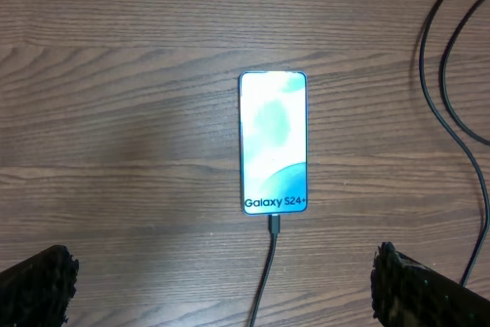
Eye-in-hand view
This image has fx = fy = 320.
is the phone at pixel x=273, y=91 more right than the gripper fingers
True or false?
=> true
